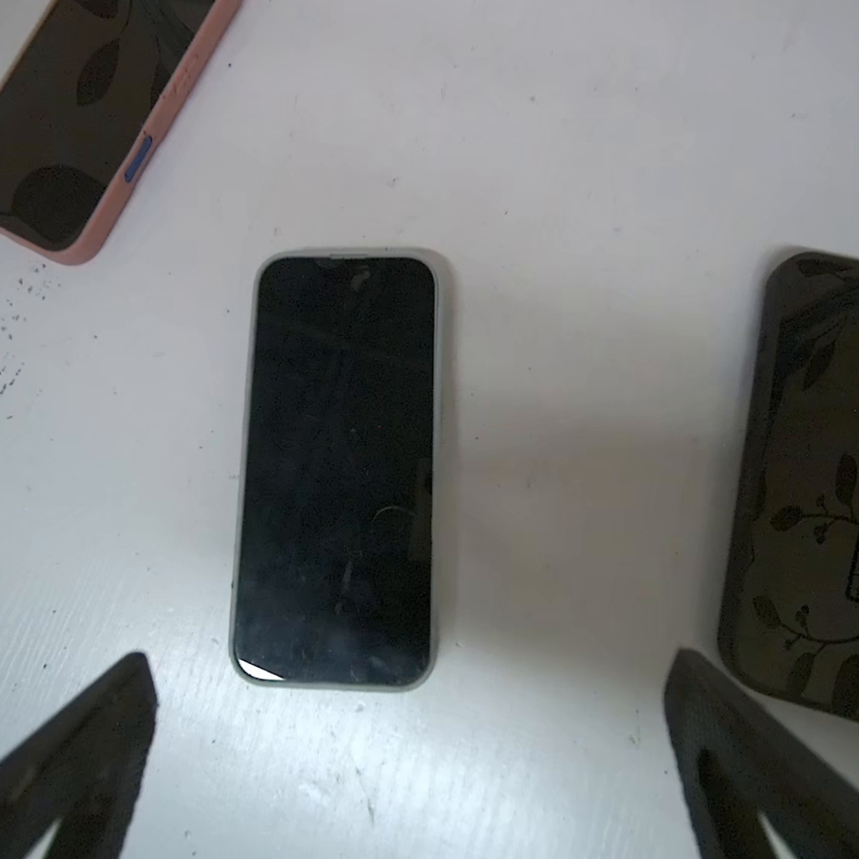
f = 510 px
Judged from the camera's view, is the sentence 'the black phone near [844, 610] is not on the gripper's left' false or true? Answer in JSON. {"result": "true"}
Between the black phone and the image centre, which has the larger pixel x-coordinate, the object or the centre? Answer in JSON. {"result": "the object"}
